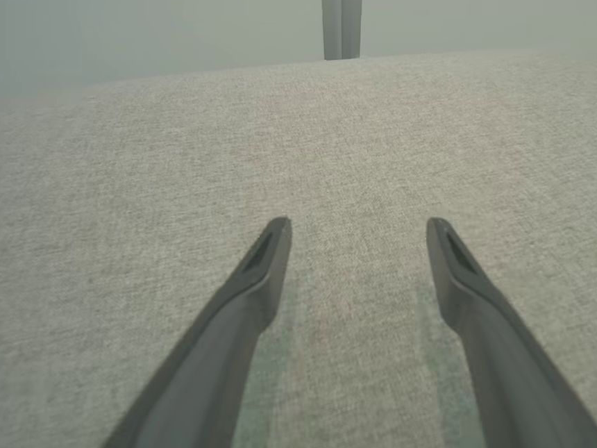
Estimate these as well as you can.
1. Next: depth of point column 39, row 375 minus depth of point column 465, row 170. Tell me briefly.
Estimated -4.4 centimeters.
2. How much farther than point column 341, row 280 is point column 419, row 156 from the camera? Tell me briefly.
The gap is 4.3 centimeters.
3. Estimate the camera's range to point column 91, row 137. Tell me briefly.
It's about 19.4 centimeters away.
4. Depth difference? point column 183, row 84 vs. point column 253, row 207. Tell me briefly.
It's 10.4 centimeters deeper.
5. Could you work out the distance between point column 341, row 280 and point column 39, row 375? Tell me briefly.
roughly 9.2 centimeters
